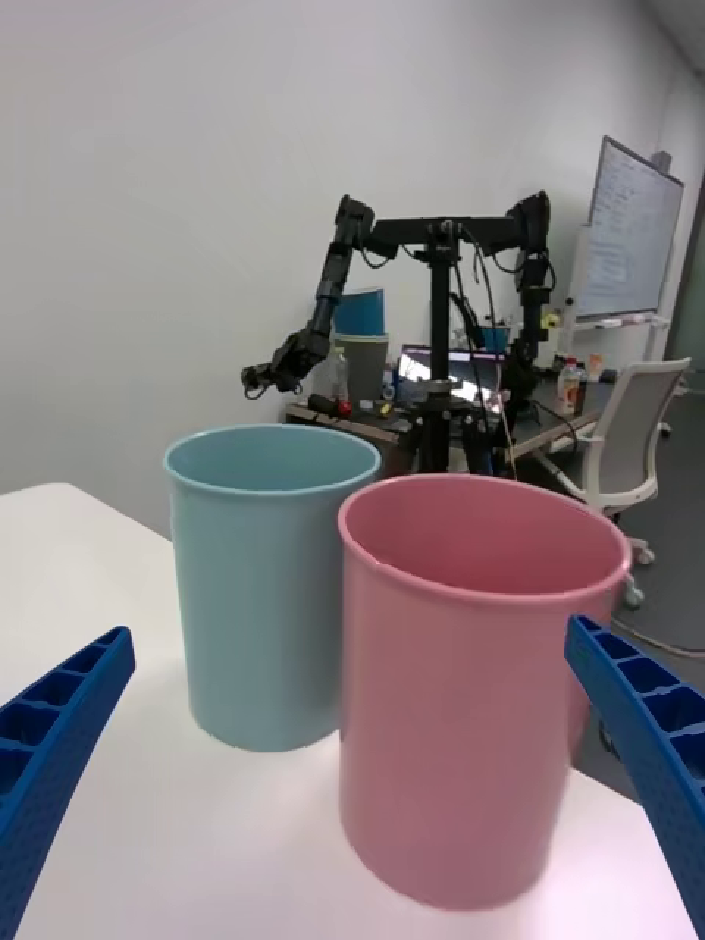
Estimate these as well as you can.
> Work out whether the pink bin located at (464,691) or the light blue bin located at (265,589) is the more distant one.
the light blue bin
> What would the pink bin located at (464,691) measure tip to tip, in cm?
26.5 cm
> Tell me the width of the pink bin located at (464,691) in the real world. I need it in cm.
13.6 cm
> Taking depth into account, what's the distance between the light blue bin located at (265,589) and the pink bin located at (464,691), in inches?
6.4 in
